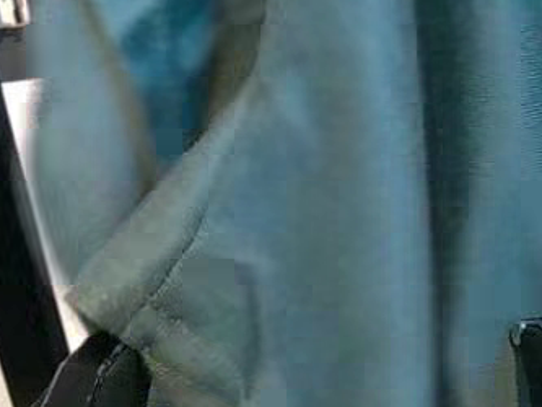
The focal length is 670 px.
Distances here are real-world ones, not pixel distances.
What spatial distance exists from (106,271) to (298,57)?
0.04 metres

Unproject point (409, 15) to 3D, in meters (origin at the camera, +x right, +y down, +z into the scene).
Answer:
(0.020, -0.027, 0.096)

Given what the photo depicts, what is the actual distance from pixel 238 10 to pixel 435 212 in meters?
0.04

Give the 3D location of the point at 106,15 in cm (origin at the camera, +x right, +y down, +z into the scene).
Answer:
(-2.5, -2.9, 10.4)

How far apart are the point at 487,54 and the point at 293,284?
4.5 centimetres

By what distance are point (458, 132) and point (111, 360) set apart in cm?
6.2

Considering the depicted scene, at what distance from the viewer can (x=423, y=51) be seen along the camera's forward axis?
0.10 m

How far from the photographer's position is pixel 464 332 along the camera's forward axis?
10.6 cm

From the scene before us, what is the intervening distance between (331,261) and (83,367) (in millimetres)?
38

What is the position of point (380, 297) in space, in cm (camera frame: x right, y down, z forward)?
(1.6, 1.4, 9.8)

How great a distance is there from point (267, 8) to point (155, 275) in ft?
0.14

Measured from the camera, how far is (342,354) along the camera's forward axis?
9.9 cm

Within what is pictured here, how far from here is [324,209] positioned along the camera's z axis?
0.10m

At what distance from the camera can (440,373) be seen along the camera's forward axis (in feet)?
0.34

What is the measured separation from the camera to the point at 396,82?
0.10 m

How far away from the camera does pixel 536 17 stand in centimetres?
9.9

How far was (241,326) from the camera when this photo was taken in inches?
3.96

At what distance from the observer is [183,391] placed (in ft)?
0.34
